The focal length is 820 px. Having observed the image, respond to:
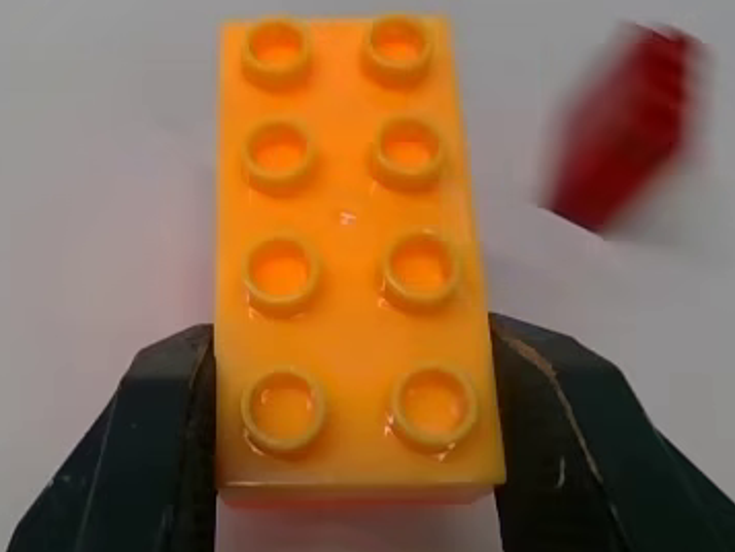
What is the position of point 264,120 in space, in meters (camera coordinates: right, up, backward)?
(-0.012, 0.018, -0.094)

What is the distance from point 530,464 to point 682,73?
106 millimetres

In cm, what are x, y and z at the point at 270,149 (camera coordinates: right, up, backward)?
(-1.2, 1.5, -9.7)

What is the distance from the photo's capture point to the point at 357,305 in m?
0.089

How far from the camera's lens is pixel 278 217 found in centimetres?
9.3

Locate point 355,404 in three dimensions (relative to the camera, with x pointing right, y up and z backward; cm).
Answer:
(-0.1, -1.3, -8.5)

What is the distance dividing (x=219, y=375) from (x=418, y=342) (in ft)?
0.071

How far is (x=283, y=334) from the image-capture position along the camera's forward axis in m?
0.087

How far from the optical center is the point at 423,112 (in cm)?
10.1

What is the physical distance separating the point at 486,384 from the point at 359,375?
0.043 feet

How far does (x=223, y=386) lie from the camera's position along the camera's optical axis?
0.084 metres

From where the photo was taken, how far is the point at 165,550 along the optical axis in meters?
0.061

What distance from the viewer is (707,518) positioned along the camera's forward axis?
0.066 meters

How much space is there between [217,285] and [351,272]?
1.5 centimetres

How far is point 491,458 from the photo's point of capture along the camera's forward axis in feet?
0.272

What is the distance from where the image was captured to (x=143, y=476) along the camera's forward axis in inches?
2.57
